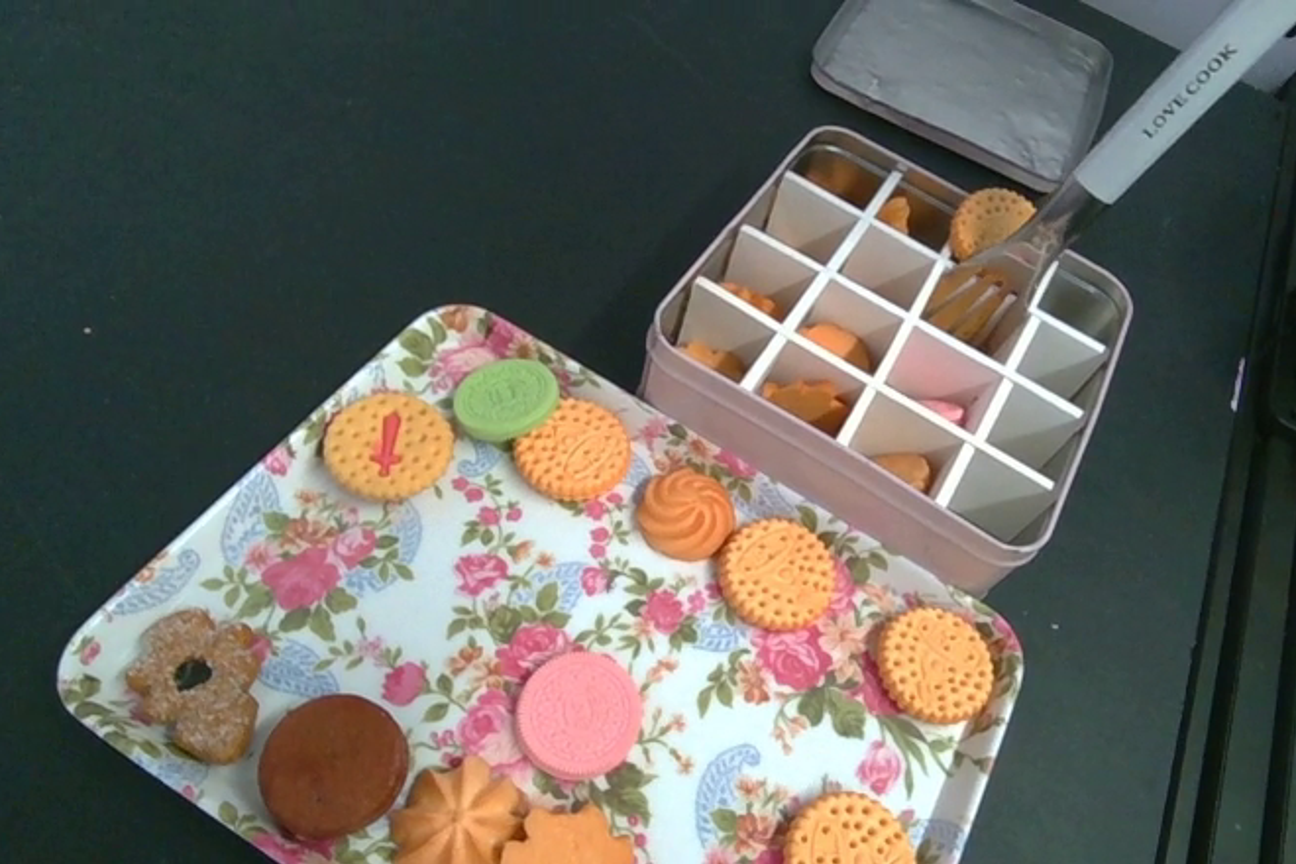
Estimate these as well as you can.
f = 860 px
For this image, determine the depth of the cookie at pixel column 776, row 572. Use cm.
34.7cm
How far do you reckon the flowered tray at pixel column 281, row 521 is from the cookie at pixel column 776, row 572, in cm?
19.3cm
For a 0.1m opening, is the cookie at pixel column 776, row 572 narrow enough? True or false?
true
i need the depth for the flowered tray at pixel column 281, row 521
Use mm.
326mm
